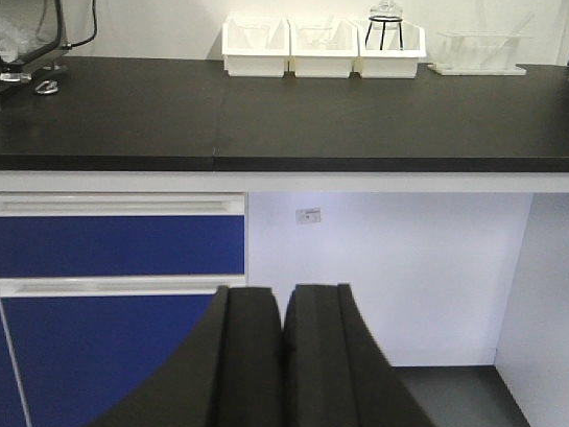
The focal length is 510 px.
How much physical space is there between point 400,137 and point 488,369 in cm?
91.3

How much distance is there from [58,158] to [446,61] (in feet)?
3.245

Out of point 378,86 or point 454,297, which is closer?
point 378,86

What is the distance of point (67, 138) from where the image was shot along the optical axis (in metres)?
0.784

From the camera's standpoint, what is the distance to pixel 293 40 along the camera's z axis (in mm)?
1175

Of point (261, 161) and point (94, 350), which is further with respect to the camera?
point (94, 350)

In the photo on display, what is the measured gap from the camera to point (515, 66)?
1.305 meters

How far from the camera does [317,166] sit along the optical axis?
0.745 meters

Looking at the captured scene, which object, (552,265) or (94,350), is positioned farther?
(552,265)

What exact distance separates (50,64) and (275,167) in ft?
2.511

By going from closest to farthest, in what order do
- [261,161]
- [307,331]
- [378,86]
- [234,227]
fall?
[307,331], [261,161], [234,227], [378,86]

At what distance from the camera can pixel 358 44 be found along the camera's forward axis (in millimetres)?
1180

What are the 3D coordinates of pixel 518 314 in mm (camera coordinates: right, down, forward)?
(574, 248, 1293)

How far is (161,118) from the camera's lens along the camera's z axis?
0.877 metres

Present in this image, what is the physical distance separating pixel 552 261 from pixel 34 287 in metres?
1.026

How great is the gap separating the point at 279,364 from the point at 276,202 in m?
1.093

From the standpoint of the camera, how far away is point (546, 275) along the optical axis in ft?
3.827

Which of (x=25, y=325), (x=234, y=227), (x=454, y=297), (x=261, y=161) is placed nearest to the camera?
(x=261, y=161)

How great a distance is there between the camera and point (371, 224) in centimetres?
122.6

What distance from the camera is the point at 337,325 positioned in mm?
99

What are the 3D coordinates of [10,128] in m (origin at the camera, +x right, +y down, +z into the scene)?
(-0.431, -0.134, 0.814)

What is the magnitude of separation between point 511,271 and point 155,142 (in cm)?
96.2

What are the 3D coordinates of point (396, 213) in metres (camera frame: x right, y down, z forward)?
(0.263, 0.000, 1.218)
